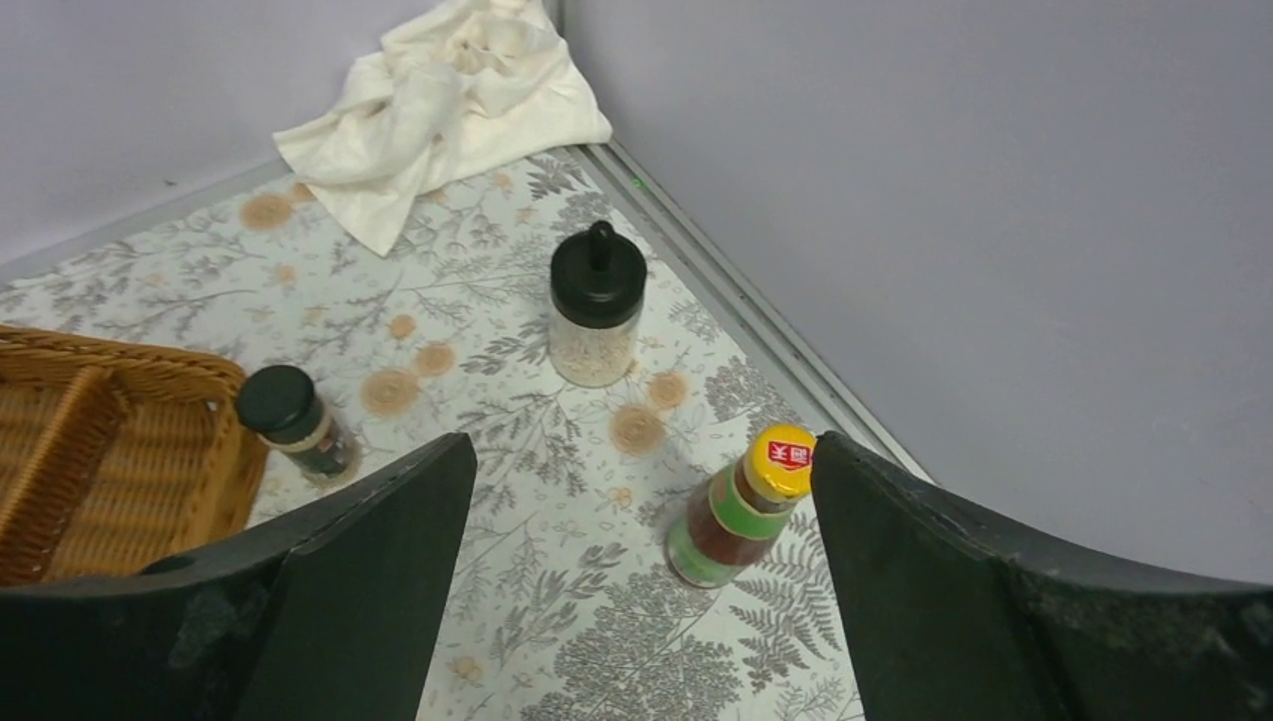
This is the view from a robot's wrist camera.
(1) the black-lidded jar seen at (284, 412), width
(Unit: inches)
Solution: 1.5 inches
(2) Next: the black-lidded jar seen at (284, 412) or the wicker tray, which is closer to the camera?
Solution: The black-lidded jar
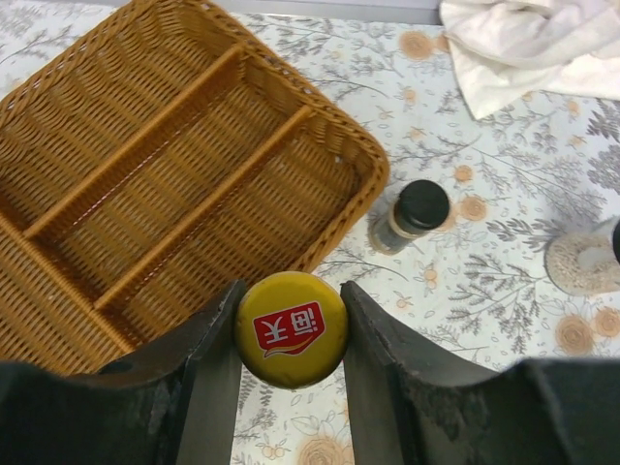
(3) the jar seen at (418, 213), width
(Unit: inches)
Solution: 1.4 inches
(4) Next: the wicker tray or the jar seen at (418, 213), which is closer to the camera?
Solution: The jar
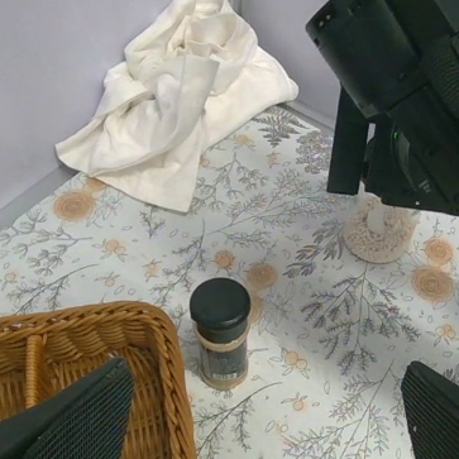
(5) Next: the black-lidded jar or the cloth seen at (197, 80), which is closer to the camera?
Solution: The black-lidded jar
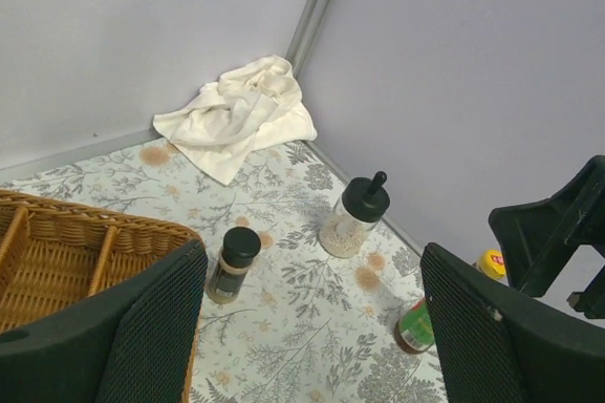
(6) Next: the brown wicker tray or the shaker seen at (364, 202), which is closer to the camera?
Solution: The brown wicker tray
